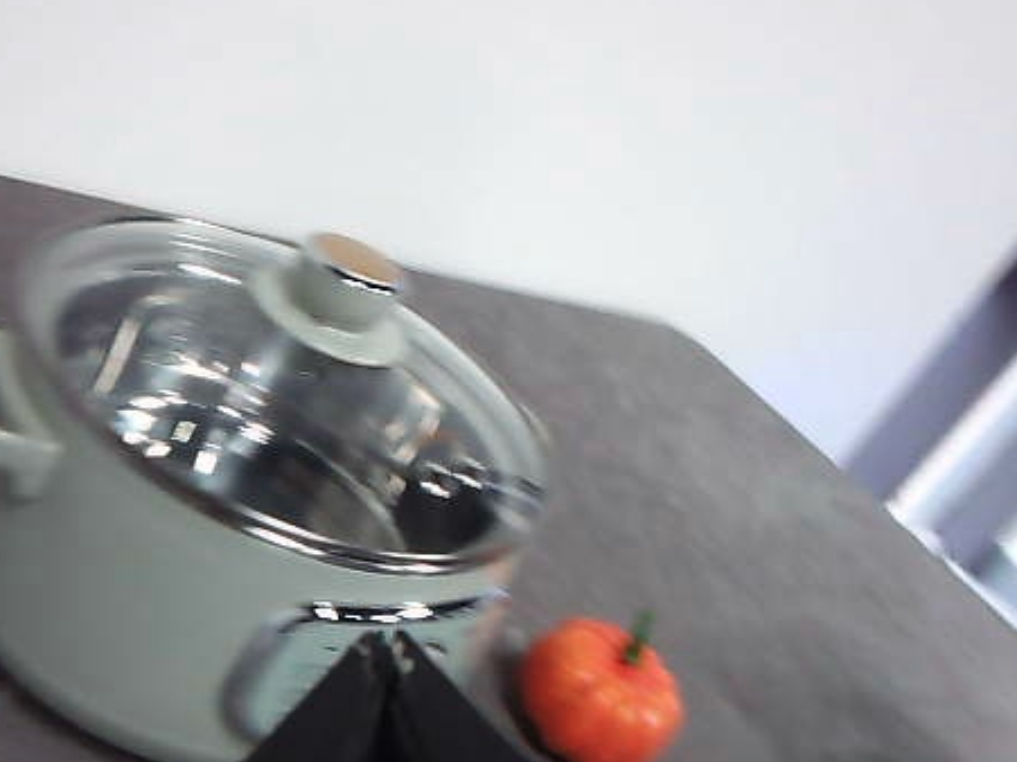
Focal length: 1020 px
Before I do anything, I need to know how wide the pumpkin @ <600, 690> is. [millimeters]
85 millimeters.
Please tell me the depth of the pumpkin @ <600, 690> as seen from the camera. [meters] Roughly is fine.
0.51 meters.
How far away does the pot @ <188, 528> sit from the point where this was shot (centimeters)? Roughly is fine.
34 centimeters.
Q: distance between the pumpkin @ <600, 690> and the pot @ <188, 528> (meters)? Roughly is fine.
0.26 meters.
